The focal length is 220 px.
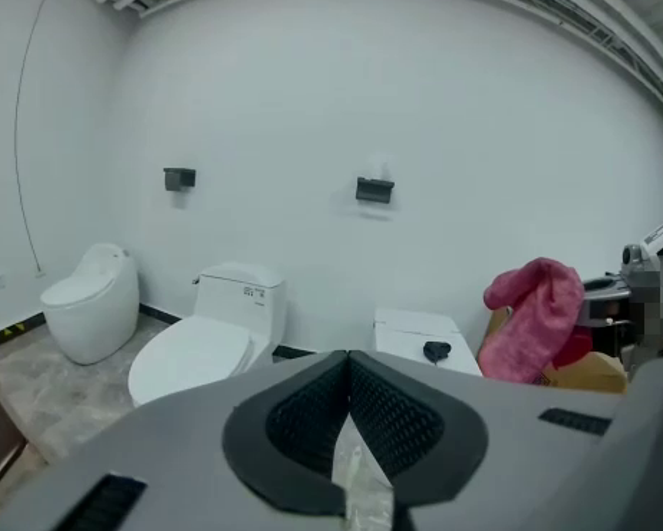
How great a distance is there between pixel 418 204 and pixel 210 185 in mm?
1139

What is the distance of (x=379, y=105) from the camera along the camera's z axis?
34.44 inches

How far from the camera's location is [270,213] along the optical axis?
1.098m

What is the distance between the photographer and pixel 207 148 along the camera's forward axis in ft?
3.444

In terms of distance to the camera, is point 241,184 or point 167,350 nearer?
point 167,350

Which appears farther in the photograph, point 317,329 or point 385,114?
point 317,329

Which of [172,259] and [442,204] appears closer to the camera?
[442,204]

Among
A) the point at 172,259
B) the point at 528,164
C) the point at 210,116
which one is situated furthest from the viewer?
the point at 172,259

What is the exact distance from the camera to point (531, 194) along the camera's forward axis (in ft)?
2.843

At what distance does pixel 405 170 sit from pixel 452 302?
0.755 metres

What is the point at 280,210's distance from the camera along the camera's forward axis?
1086 millimetres

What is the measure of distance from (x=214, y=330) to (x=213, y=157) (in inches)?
36.42

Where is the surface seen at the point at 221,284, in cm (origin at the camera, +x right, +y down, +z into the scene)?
(-48.3, 9.0, 91.0)

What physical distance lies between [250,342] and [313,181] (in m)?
0.775

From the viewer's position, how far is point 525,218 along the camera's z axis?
90.8 centimetres

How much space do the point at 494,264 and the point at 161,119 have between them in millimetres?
2217

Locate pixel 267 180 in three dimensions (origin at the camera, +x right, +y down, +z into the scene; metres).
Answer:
(-0.336, -0.438, 1.053)

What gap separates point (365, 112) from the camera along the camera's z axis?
2.936ft

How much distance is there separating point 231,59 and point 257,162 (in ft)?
2.293

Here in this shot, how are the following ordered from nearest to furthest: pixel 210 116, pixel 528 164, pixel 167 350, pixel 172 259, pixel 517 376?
pixel 517 376 < pixel 167 350 < pixel 528 164 < pixel 210 116 < pixel 172 259

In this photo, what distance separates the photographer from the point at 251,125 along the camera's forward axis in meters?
0.985

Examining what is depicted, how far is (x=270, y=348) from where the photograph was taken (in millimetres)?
895

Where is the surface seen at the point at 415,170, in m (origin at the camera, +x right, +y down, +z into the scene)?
(0.405, -0.462, 0.938)
